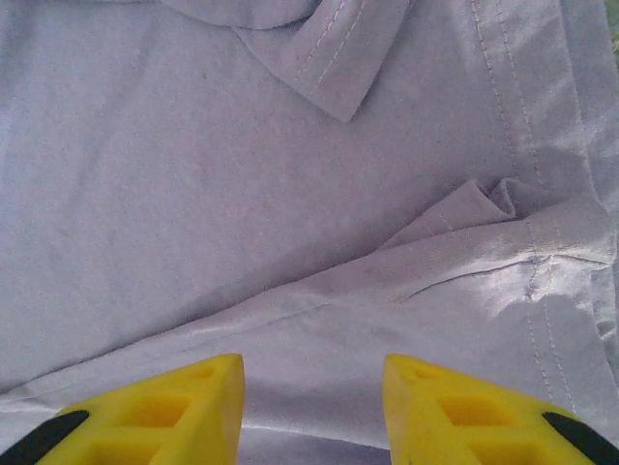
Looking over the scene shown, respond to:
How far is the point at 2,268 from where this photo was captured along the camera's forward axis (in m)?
0.18

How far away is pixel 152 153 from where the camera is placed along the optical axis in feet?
0.49

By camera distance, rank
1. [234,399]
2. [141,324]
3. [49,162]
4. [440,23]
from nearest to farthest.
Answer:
[234,399]
[440,23]
[49,162]
[141,324]

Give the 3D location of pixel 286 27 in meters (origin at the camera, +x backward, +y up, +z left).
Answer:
(-0.127, 0.068, 0.009)

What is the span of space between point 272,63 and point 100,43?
0.07 meters

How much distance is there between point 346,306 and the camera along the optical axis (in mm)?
160

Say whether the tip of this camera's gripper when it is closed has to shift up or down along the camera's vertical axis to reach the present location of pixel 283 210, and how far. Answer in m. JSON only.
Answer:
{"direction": "up", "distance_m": 0.043}

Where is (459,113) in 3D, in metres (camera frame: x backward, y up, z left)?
(-0.128, 0.039, -0.050)

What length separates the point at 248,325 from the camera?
0.17m

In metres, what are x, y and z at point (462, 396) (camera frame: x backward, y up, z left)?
(-0.070, -0.031, -0.028)

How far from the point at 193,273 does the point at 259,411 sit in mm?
78

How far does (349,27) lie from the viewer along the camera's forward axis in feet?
0.41

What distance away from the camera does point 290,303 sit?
163 millimetres

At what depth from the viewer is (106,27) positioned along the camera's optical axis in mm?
135

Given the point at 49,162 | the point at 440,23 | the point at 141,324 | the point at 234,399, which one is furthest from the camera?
the point at 141,324

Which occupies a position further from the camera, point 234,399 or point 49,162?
point 49,162

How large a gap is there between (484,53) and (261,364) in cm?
15.5

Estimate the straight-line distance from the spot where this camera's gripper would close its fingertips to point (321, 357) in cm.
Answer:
8.0

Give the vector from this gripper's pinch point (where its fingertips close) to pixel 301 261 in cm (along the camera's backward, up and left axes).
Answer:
(-6.3, 2.2, 0.5)

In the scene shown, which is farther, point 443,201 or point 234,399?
point 443,201

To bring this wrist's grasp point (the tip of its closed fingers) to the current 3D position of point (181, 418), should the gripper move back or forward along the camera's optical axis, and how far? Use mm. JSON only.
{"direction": "back", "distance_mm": 31}

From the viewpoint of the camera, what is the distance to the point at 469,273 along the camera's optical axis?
0.14m

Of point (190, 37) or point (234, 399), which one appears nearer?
point (234, 399)

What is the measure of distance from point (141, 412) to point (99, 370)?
0.499 ft

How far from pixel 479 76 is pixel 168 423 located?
13.0 centimetres

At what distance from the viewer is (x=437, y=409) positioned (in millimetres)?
65

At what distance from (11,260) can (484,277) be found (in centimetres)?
21.2
